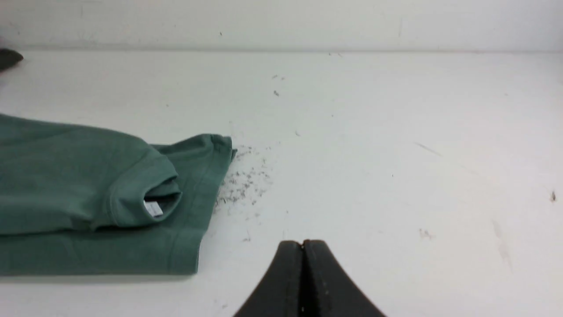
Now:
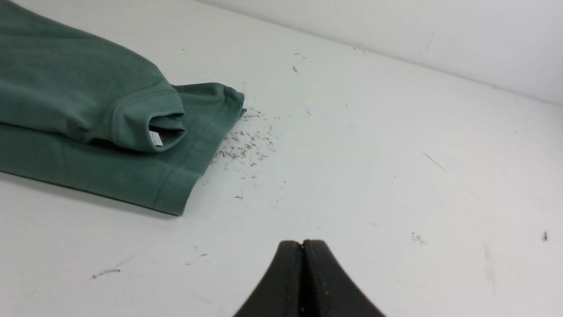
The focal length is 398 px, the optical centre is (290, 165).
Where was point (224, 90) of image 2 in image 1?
[211, 138]
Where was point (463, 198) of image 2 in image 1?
[464, 178]
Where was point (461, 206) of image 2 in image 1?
[463, 188]
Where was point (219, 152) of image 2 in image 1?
[219, 199]
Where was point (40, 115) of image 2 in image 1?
[46, 218]
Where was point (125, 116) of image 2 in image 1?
[120, 199]
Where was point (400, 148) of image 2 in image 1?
[393, 144]
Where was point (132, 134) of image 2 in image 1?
[130, 213]
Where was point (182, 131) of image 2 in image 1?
[178, 194]
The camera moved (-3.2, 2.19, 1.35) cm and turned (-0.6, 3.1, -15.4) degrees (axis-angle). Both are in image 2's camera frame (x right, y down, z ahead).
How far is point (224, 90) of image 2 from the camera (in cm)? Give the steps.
In image 1: (211, 138)
Lens distortion: small
With the camera's turn undone = (211, 138) rotated by (0.6, -3.1, 15.4) degrees = (199, 110)
Disparity in x = 199 − 224 = -25 px
Pixels from centre = 199 − 290 = -91 px
Depth = (focal length × move right − pixels from centre × move ahead) ÷ disparity = (398 × (-3.2) − (-91) × 1.35) ÷ (-25) = (-1273.6 − (-122.85)) ÷ (-25) = -1150.75 ÷ (-25) = 46.0 cm
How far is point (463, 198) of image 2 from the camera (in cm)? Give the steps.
In image 1: (464, 178)
Lens distortion: small
With the camera's turn undone = (464, 178) rotated by (0.6, -3.1, 15.4) degrees = (430, 216)
Disparity in x = 430 − 463 = -33 px
Pixels from centre = 430 − 290 = 140 px
Depth = (focal length × move right − pixels from centre × move ahead) ÷ disparity = (398 × (-3.2) − 140 × 1.35) ÷ (-33) = (-1273.6 − 189) ÷ (-33) = -1462.6 ÷ (-33) = 44.3 cm
